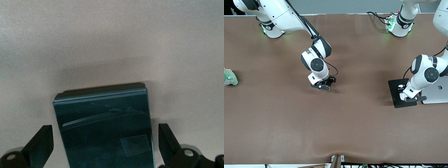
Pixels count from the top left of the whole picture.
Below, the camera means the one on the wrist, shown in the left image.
- Report the depth value at the black phone located at (104, 131).
- 135 mm
